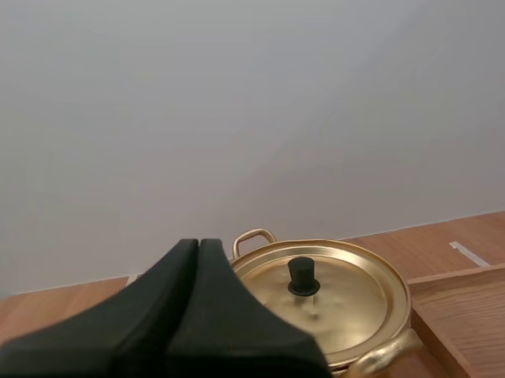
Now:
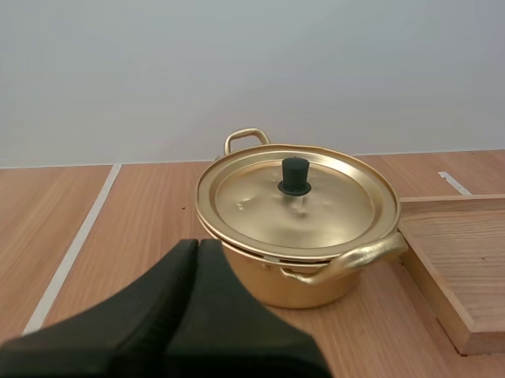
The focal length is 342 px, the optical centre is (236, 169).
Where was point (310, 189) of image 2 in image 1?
[319, 286]
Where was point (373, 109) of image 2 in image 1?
[371, 190]
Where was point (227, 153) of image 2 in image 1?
[236, 256]
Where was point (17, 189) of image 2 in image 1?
[36, 313]
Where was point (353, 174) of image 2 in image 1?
[360, 263]
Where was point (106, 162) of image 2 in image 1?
[121, 275]
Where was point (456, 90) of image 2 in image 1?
[445, 161]
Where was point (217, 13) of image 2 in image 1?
[213, 127]
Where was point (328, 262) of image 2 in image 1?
[347, 368]
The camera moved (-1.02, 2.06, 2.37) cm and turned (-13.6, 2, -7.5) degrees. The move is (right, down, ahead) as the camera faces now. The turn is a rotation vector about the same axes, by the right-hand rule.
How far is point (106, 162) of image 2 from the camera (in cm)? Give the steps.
In image 1: (121, 275)
Lens distortion: small
Corrected for the turn = (121, 275) rotated by (13.6, -2, 7.5) degrees = (105, 176)
Shift in y = 176 - 162 = 14 px
Pixels from centre = 176 - 169 = 7 px
Depth = (focal length * move down - pixels from centre * move ahead) / shift = (342 * 2.06 - 7 * 2.37) / 14 = (704.52 - 16.59) / 14 = 687.93 / 14 = 49.1 cm
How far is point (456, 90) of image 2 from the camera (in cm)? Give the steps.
In image 1: (445, 161)
Lens distortion: small
Corrected for the turn = (445, 161) rotated by (13.6, -2, 7.5) degrees = (438, 106)
Shift in x = 438 - 456 = -18 px
Pixels from centre = 438 - 236 = 202 px
Depth = (focal length * move right - pixels from centre * move ahead) / shift = (342 * (-1.02) - 202 * 2.37) / (-18) = (-348.84 - 478.74) / (-18) = -827.58 / (-18) = 46.0 cm
